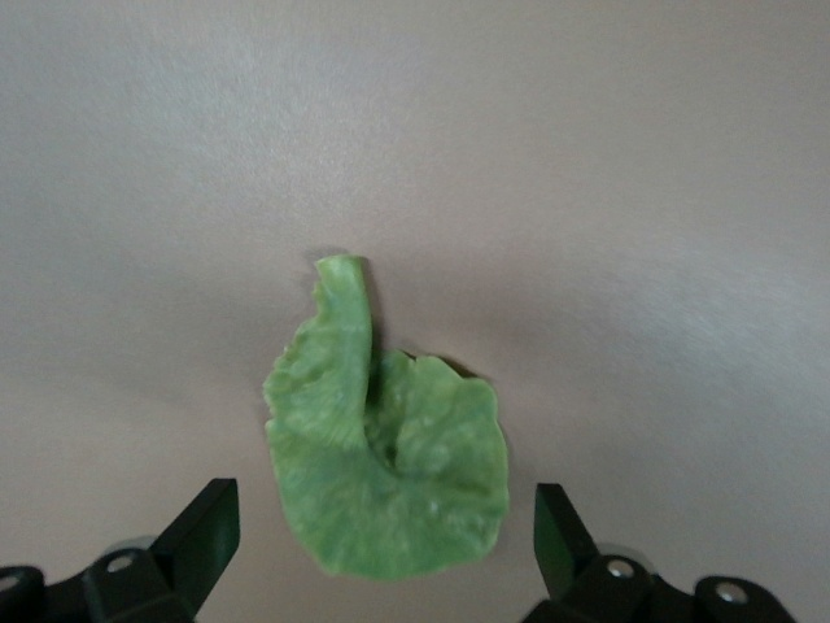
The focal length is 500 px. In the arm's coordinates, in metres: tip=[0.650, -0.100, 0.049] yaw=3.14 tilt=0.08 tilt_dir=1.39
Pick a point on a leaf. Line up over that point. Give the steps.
Leaf: pixel (387, 441)
Spot straight below the gripper: (396, 444)
Gap right in the image ≈ -0.004 m
Gap up in the image ≈ 0.000 m
Image right, in the arm's axes = (cos(yaw), sin(yaw)) = (cos(3.14), sin(3.14)) = (-1.000, 0.002)
Image up, in the arm's axes = (-sin(yaw), cos(yaw)) = (-0.002, -1.000)
Move = gap right × image right + gap up × image up = -0.004 × (-1.000, 0.002) + 0.000 × (-0.002, -1.000) = (0.004, 0.000) m
Target = tip + move = (0.650, -0.100) + (0.004, 0.000) = (0.654, -0.100) m
Length of the move = √(0.004² + 0.000²) = 0.004 m
Lined up before the move (within 0.02 m)? 0.004 < 0.02, so yes
